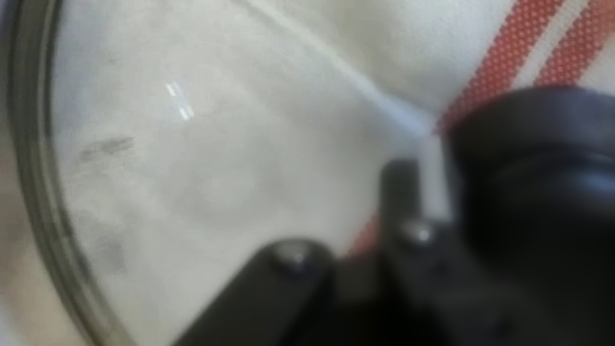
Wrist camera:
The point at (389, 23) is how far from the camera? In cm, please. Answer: Approximately 18.6 cm.
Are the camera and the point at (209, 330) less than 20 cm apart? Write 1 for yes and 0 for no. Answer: 1
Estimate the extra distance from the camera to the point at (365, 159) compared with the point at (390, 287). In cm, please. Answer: Approximately 8.3 cm.
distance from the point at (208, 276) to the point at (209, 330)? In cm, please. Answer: Approximately 12.0 cm.
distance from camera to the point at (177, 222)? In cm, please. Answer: Approximately 22.0 cm.
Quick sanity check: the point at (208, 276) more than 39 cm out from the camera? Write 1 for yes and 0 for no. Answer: 0
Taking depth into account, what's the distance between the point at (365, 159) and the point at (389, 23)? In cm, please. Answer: Approximately 3.6 cm.
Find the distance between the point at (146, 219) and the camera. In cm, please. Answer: Approximately 22.2 cm.
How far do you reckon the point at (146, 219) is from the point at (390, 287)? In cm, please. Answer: Approximately 11.6 cm.
